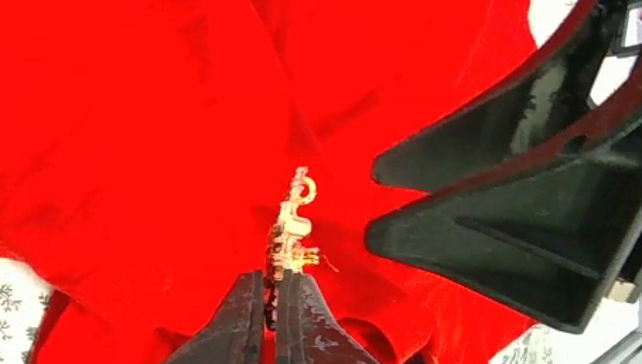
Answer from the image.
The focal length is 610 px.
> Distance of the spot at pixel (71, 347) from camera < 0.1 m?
no
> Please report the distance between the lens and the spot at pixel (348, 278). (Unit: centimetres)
26.1 cm
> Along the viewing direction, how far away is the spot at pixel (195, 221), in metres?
0.230 m
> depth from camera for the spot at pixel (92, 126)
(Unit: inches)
8.0 in
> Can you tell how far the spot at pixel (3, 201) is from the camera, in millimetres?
180 mm
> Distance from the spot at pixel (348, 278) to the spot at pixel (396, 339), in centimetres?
3.3 cm
